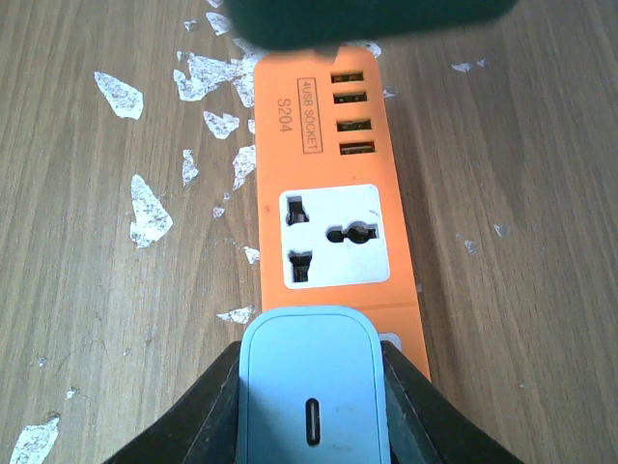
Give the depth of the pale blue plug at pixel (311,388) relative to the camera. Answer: 2.8 inches
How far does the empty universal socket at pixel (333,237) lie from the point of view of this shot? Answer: 5.0 inches
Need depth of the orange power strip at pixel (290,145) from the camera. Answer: 5.3 inches
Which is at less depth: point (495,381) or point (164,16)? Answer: Point (495,381)
